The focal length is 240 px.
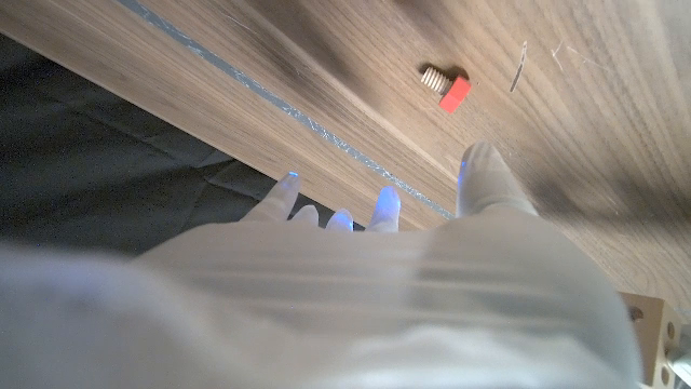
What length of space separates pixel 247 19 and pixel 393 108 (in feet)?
0.472

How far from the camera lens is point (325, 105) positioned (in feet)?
0.861

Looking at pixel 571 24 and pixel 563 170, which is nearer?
pixel 571 24

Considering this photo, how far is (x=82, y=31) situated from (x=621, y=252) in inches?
29.28

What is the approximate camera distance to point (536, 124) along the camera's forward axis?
0.666ft

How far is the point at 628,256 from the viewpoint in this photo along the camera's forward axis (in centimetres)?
34.8

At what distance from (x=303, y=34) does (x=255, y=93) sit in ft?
0.377

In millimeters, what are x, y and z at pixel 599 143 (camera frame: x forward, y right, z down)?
(200, 208, -46)

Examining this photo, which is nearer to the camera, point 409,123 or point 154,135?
point 409,123

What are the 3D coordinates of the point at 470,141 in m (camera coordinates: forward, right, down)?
(0.243, 0.121, -0.058)

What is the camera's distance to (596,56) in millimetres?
148

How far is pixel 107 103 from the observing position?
0.392 meters

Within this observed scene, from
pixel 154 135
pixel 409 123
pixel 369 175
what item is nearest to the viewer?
pixel 409 123

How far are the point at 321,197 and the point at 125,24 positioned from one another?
362 mm

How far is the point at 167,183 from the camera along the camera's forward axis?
16.90 inches

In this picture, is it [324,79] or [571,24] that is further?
[324,79]

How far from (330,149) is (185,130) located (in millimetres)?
295

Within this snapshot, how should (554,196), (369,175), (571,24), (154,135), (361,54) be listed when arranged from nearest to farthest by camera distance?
1. (571,24)
2. (361,54)
3. (554,196)
4. (369,175)
5. (154,135)

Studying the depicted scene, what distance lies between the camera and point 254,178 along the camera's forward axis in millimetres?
505

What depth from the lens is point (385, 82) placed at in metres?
0.213

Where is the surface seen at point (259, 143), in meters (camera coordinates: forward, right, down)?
(0.393, -0.149, -0.090)

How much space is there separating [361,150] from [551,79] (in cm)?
19.8

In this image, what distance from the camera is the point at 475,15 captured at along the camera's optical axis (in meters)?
0.148
